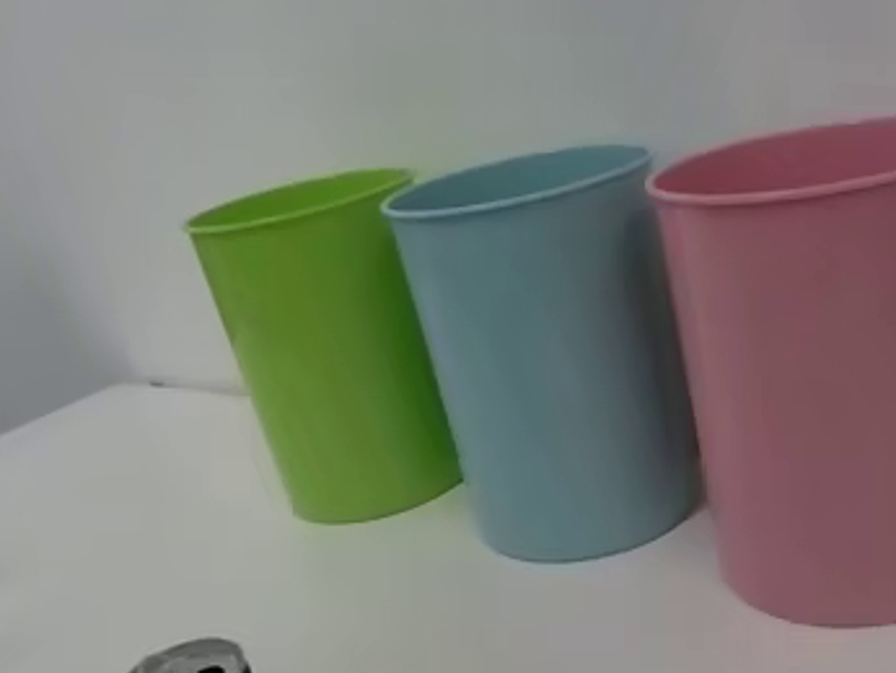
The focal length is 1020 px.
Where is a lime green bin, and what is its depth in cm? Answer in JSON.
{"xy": [317, 306], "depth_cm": 66.9}
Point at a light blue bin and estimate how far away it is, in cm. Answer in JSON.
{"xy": [550, 335], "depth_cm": 56.8}
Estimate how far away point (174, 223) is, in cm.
98.0
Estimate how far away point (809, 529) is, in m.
0.499
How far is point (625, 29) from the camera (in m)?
0.620
